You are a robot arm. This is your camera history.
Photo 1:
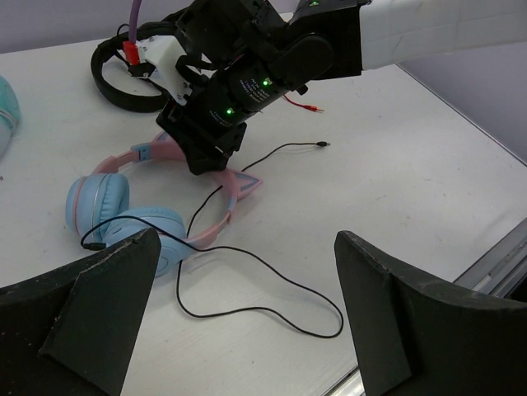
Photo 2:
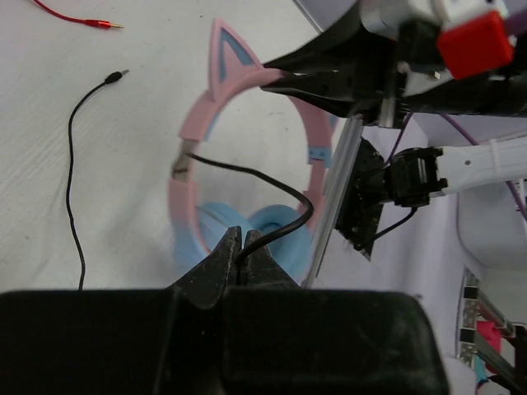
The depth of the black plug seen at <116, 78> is 35.2 cm.
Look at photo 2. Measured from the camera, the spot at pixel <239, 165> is 44.4 cm away.
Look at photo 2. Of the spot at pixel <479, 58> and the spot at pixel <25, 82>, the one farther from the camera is the spot at pixel <25, 82>.
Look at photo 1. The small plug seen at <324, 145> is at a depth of 55.5 cm.
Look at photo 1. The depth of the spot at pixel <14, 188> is 41.1 cm.
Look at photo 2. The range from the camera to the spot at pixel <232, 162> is 43.7 cm.
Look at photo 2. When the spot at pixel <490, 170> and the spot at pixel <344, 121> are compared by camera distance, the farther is the spot at pixel <344, 121>.
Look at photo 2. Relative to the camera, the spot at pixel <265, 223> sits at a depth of 33.2 cm.
